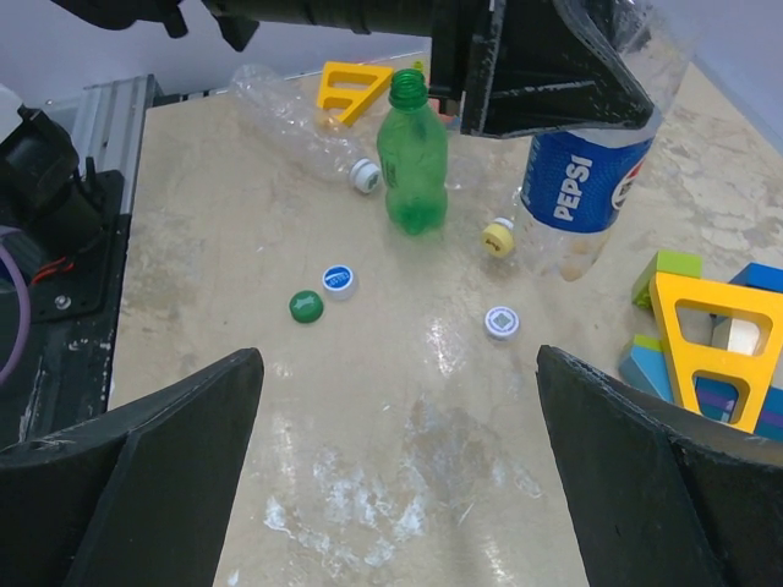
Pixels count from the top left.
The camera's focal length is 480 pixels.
From the camera's view, relative to the white cap at [365, 174], the yellow cap at [496, 237] is on the right.
Side of the gripper the green cap at [306, 306] is on (as seen in the image): left
Vertical direction of the white cap at [365, 174] from the green cap at [306, 306] in the frame: up
